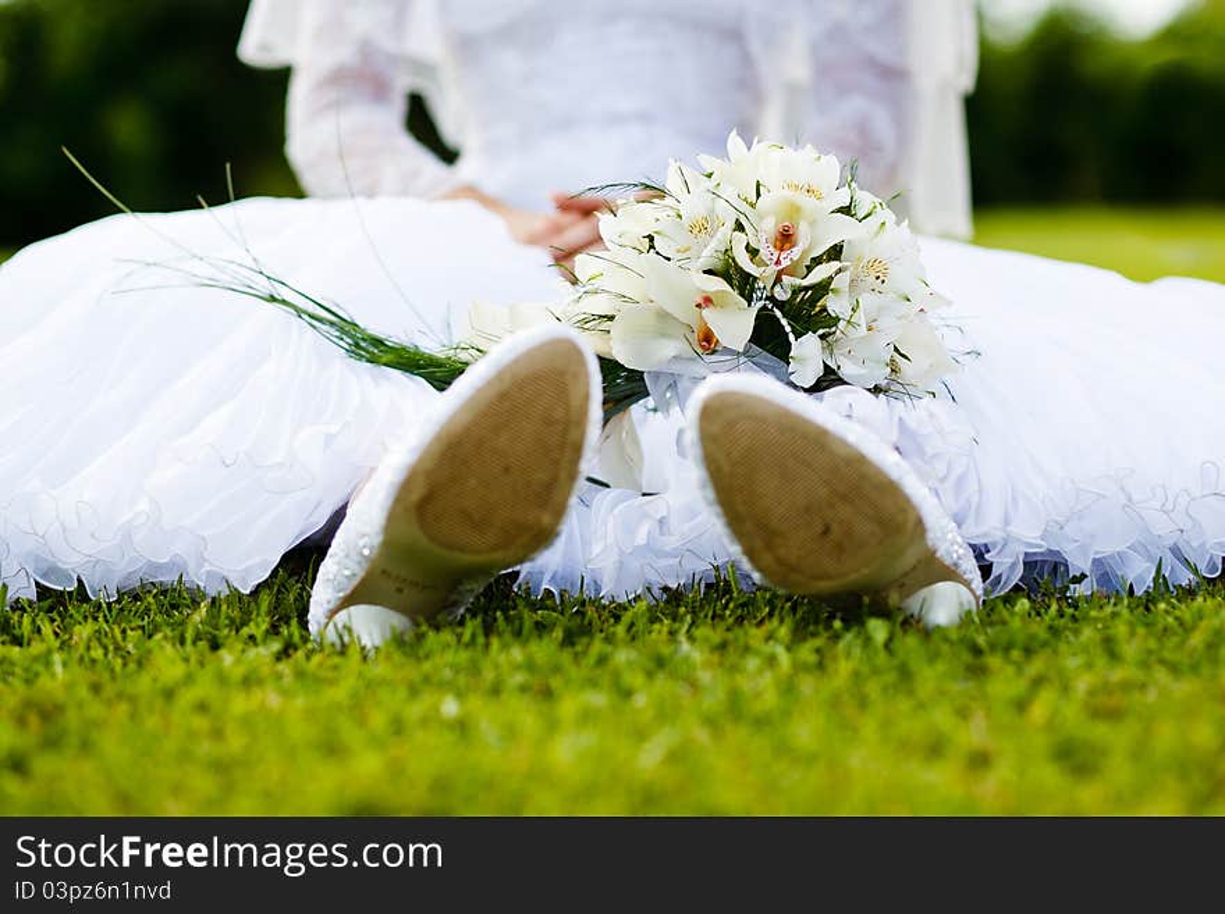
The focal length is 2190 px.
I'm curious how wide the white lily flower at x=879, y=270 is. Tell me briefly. About 0.07 meters across.
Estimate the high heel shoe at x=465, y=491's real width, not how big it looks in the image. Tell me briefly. The high heel shoe at x=465, y=491: about 0.09 meters.
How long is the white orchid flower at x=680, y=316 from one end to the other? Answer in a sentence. I'd put the white orchid flower at x=680, y=316 at 0.09 meters.
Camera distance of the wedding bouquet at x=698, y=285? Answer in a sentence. I'd say 1.30 meters.
